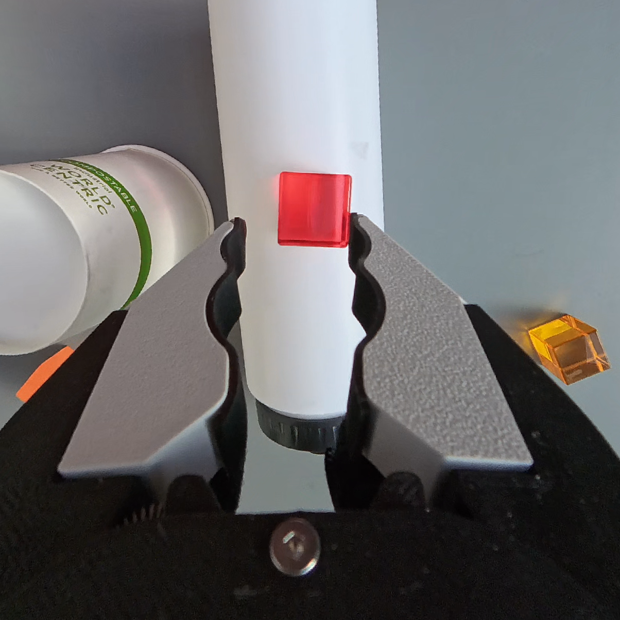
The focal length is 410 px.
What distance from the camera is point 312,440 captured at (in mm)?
197

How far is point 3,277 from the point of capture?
0.138 metres

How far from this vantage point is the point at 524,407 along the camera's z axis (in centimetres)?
7.5

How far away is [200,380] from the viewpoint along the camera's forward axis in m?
0.078

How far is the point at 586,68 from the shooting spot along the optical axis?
0.203m

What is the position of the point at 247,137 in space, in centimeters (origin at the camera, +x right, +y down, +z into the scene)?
(-2.5, -7.0, 15.7)

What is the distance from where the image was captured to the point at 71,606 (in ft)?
0.162

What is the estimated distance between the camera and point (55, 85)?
21.0 centimetres

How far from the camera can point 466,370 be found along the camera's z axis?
8.1 cm

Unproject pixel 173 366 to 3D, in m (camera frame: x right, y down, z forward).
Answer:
(-0.026, 0.010, 0.081)

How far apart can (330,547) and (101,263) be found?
12.1cm

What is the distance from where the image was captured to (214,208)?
23.1cm

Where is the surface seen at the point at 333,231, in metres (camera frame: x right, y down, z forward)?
(0.008, -0.029, 0.143)
